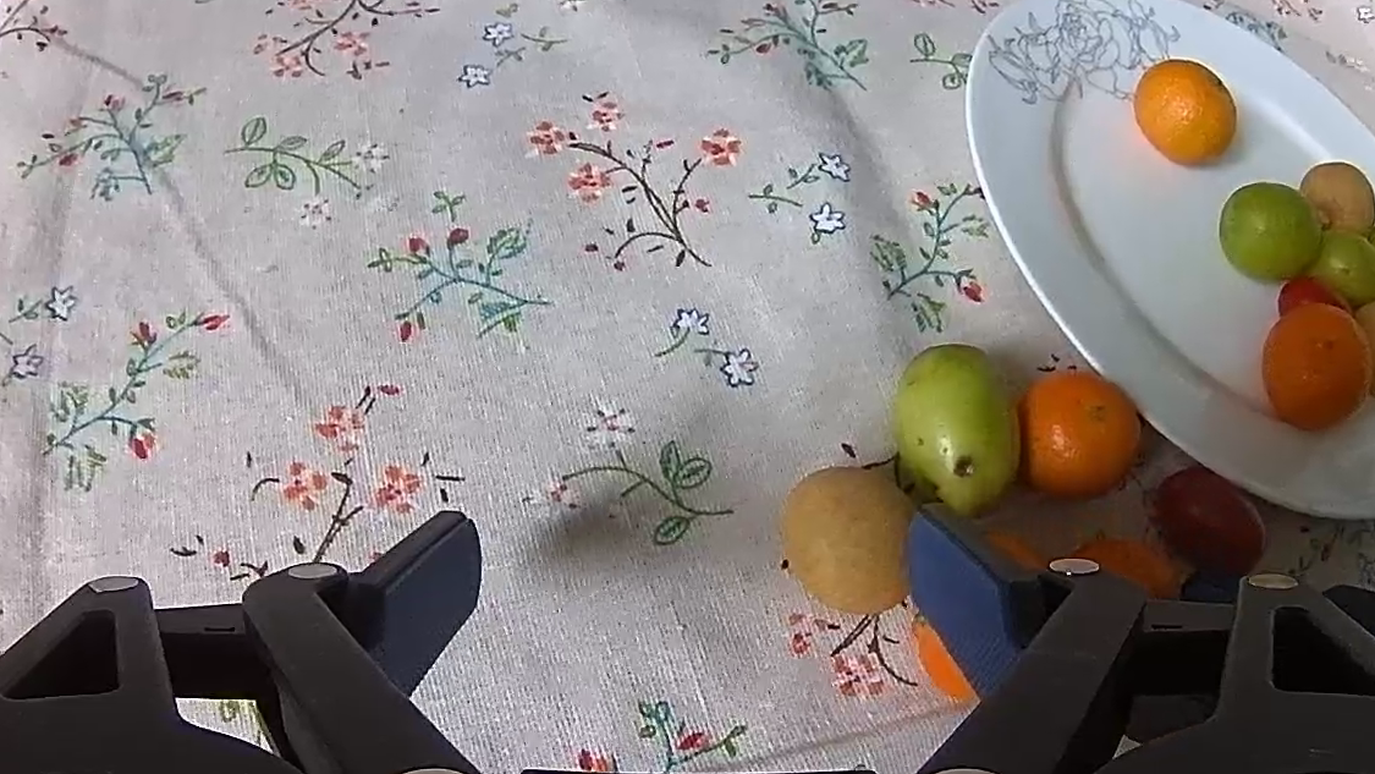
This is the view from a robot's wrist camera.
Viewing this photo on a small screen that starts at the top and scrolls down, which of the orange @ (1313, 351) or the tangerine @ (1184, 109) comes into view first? the tangerine
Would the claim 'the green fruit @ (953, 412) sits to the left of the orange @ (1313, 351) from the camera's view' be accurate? yes
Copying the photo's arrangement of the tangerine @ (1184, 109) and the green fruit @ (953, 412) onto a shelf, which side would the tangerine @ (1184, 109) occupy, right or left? right
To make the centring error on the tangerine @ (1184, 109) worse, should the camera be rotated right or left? left
